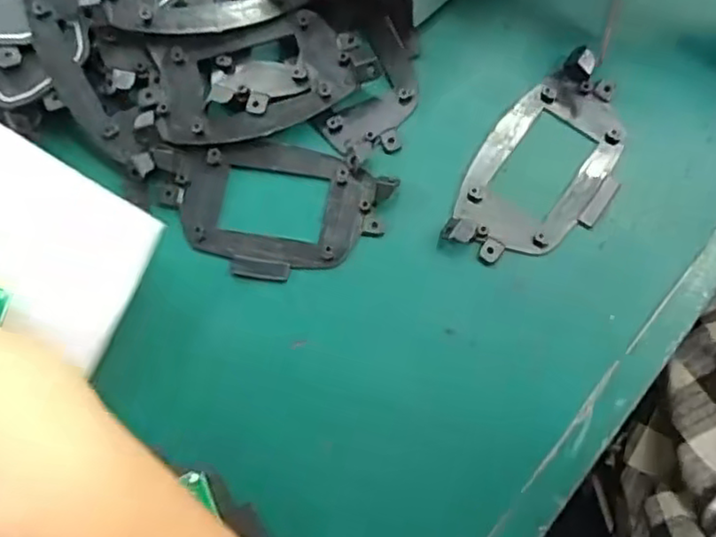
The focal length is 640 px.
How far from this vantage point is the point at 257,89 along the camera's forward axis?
0.344 m

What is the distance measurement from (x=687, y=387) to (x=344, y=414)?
0.223 m

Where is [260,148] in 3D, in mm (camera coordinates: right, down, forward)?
(-50, -63, 346)

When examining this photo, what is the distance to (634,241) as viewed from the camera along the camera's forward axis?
31.6cm

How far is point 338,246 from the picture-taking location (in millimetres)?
333

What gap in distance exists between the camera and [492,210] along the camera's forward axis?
32.5 cm

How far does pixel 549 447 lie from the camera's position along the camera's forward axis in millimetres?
302

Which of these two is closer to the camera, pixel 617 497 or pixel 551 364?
pixel 551 364

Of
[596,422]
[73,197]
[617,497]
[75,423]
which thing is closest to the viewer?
[75,423]

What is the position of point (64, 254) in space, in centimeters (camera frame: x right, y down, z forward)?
(-14.0, -0.7, 32.9)

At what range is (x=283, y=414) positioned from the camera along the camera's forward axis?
321 millimetres

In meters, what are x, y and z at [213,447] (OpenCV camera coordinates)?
(-0.068, 0.085, 0.319)

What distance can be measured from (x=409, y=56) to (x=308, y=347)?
0.165 meters

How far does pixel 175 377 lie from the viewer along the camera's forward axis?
12.90 inches

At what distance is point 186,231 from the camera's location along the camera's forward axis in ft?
1.126

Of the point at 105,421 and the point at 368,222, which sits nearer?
the point at 105,421

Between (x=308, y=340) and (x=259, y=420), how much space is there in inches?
1.76

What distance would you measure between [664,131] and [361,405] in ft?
0.695

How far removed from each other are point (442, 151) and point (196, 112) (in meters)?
0.129

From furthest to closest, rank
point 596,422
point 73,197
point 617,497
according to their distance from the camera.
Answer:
1. point 617,497
2. point 73,197
3. point 596,422

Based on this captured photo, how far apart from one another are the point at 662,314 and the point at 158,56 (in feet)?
0.961

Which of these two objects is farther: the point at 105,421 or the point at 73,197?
the point at 73,197

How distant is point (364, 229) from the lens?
333mm
